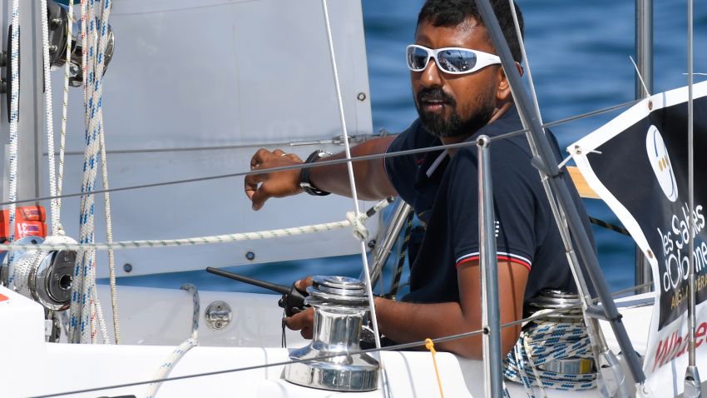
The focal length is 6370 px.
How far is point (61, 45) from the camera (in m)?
8.964
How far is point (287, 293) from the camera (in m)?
8.800
